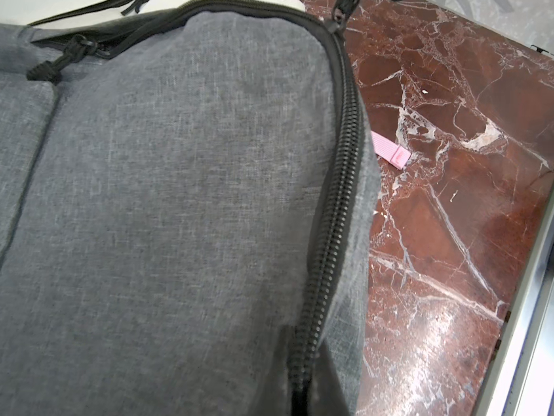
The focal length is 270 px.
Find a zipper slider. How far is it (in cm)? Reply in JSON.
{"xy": [81, 46], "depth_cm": 18.4}
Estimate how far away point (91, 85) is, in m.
0.175
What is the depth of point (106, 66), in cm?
18.0
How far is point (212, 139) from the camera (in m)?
0.135
